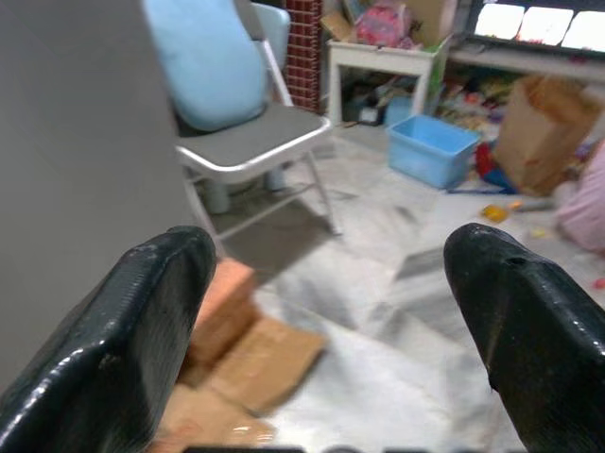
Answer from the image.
Prompt: the depth at the surface at (181, 428)? Use a full sentence.
Response: By my estimate, the surface at (181, 428) is 33.2 inches from the camera.

Prompt: For this image, determine the depth of the surface at (272, 103). Tell me briefly.
Response: The surface at (272, 103) sits 46.9 inches from the camera.

Prompt: Which is the far one, the surface at (178, 335) or the surface at (250, 307)? Use a full sentence.
Response: Of the surface at (178, 335) and the surface at (250, 307), the one sitting further away is the surface at (250, 307).

Prompt: Find the distance between the surface at (335, 333) and the camera. Tell me briefly.
Response: The depth of the surface at (335, 333) is 40.1 inches.

Prompt: I want to know how far the surface at (199, 104) is from the camera. Use a full sentence.
Response: The estimated depth of the surface at (199, 104) from the camera is 38.4 inches.

